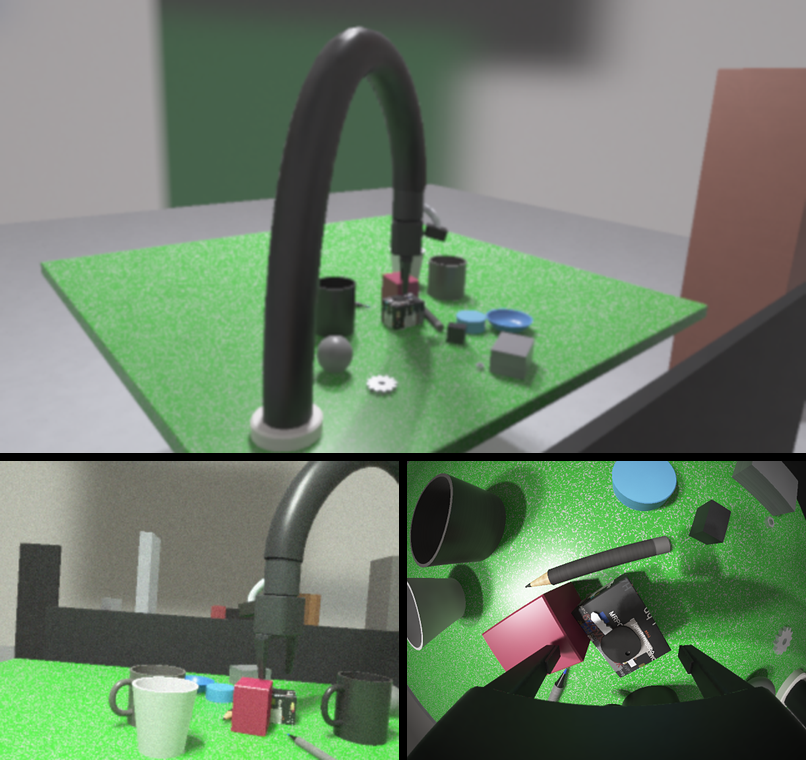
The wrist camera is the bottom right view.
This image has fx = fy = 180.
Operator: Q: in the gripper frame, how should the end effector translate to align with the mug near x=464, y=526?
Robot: 5 in left / 4 in up
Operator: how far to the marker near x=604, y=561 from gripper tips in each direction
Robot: 1 in left / 2 in up / 2 in forward
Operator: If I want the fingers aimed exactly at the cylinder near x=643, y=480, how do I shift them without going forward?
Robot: 1 in right / 5 in up
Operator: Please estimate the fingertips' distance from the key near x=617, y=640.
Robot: About 1 in
